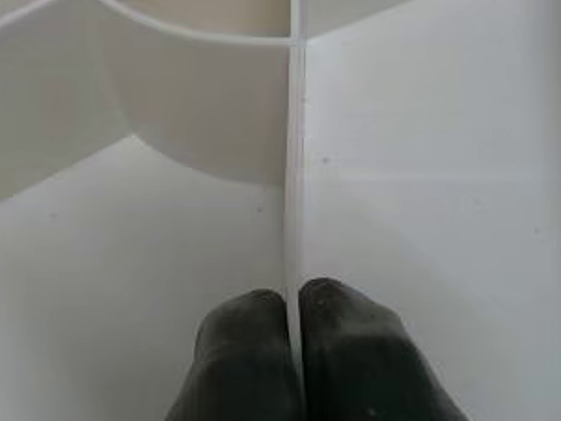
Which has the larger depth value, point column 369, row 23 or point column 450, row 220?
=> point column 369, row 23
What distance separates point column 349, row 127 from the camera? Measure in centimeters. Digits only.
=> 14.0
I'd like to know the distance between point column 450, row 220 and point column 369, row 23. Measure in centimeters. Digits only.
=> 4.5
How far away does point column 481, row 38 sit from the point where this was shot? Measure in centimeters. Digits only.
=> 14.8
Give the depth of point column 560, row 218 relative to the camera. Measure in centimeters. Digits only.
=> 12.8
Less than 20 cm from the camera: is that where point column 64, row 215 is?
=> yes
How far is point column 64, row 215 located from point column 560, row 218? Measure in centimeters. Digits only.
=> 8.6
